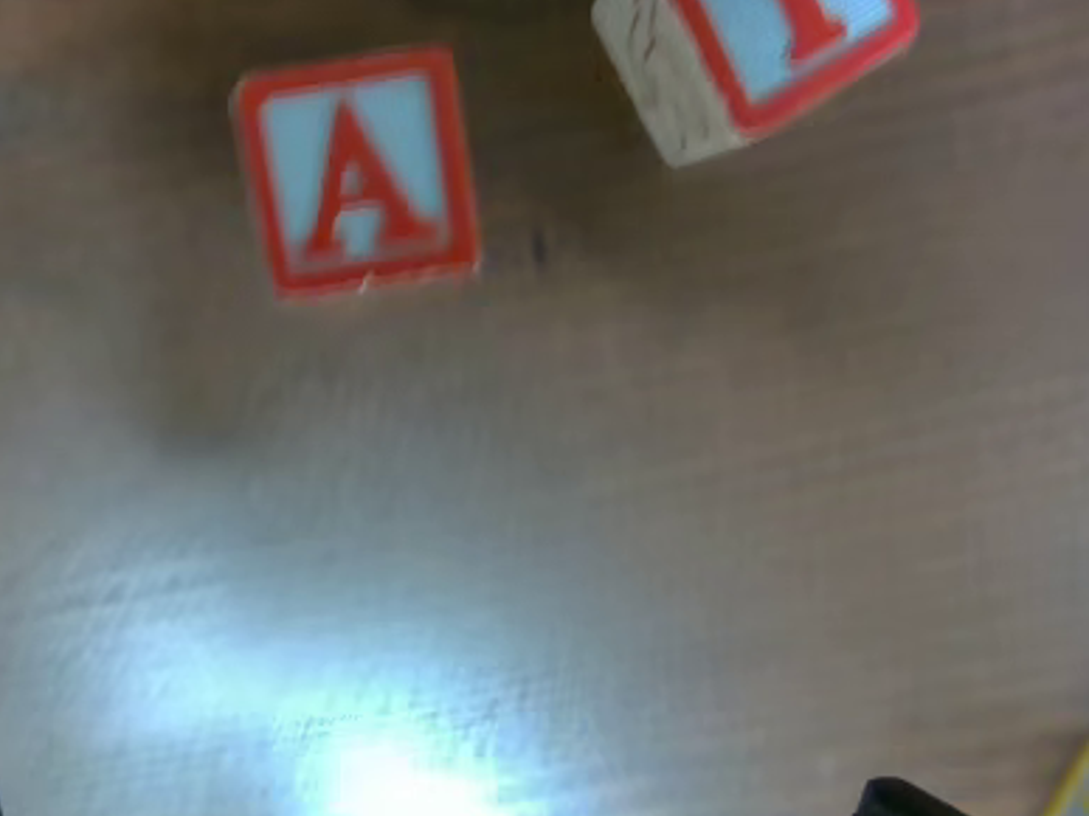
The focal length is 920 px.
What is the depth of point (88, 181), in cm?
14.9
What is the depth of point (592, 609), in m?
0.174
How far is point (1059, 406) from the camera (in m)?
0.171
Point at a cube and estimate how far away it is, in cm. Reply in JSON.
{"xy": [347, 122], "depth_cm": 12.1}
